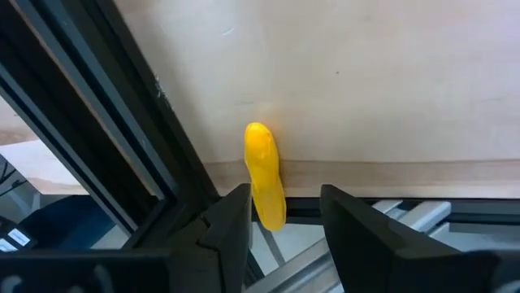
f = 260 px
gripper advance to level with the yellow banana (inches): 0.5
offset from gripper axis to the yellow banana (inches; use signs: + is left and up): [0.3, 0.1]
